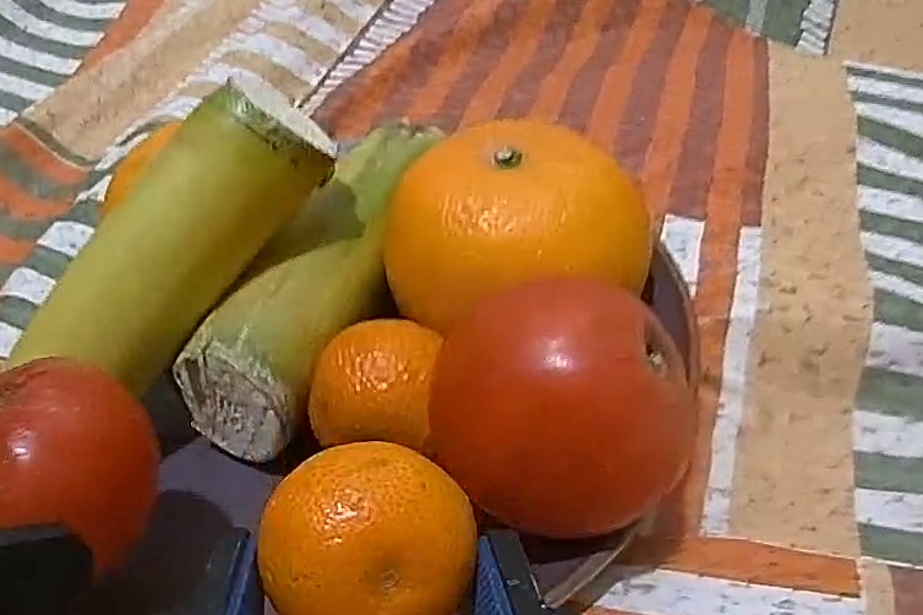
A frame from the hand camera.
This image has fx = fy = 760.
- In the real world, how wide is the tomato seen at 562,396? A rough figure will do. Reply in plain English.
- I'd say 0.05m.
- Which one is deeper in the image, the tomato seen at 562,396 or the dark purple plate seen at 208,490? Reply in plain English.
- My answer is the dark purple plate.
